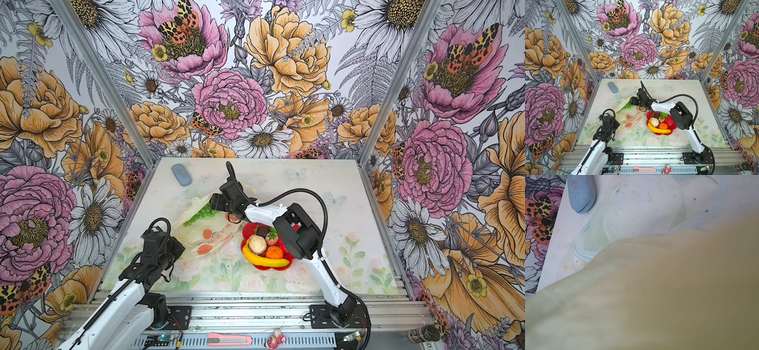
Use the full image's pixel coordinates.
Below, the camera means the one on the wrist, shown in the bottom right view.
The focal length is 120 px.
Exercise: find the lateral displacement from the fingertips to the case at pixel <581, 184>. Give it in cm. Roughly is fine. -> left by 9
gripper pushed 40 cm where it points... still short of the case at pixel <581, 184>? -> nope
